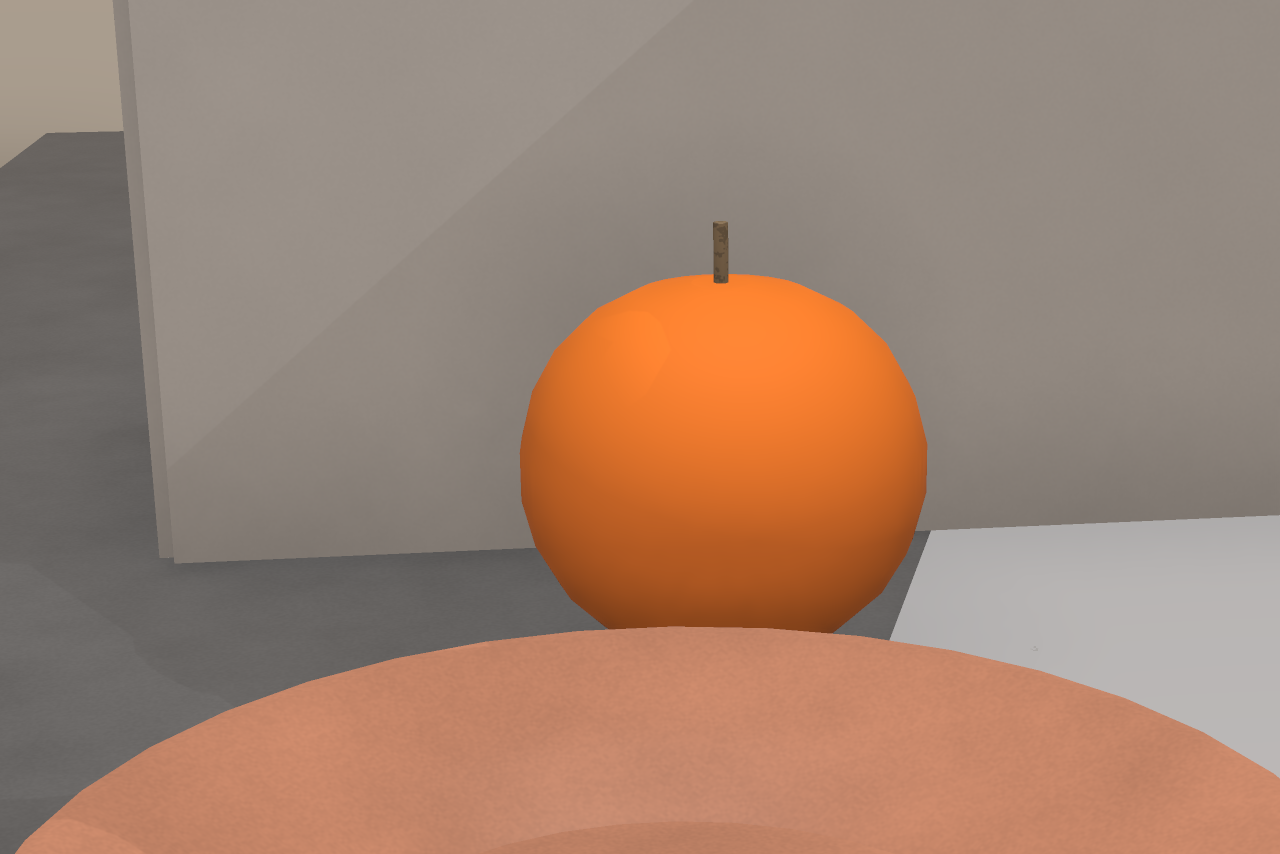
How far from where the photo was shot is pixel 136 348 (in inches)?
23.94

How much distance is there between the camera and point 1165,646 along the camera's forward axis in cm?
39.3

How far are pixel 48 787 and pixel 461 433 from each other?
4.64 inches

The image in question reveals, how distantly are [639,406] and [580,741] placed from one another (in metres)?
0.057

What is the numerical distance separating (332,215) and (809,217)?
9.0 cm

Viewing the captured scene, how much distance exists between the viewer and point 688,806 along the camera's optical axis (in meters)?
0.326

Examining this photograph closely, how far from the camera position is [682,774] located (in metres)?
0.330

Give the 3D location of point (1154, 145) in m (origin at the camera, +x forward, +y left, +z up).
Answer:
(0.433, -0.098, 0.054)

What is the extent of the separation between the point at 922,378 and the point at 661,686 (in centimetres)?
12.3

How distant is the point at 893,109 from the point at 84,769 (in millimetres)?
190

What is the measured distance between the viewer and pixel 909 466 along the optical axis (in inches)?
14.69

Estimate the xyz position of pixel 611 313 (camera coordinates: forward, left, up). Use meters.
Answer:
(0.379, 0.005, 0.019)

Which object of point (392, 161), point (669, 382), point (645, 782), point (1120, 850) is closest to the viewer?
point (1120, 850)

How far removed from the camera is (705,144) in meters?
0.426

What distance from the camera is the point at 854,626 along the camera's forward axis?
1.341 feet

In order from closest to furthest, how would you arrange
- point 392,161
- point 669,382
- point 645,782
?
1. point 645,782
2. point 669,382
3. point 392,161

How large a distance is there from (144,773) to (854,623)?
0.484ft

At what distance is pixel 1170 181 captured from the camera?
1.429 ft

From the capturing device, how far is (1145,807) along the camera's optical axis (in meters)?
0.303

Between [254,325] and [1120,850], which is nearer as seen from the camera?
[1120,850]

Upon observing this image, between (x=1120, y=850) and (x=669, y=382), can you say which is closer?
(x=1120, y=850)

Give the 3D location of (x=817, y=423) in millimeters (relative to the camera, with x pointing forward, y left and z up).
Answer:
(360, -28, 1)

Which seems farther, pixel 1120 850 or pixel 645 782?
pixel 645 782
